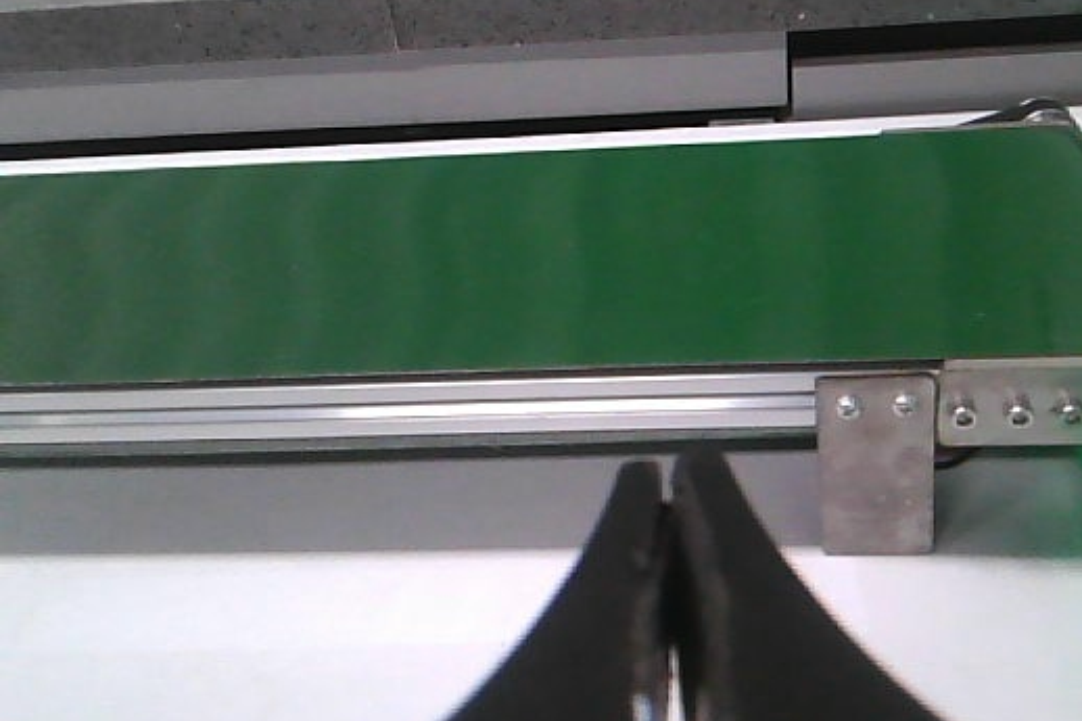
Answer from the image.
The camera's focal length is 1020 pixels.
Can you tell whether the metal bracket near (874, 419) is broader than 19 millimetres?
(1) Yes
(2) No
(1) Yes
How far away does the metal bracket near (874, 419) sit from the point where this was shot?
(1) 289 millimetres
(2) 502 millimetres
(1) 289 millimetres
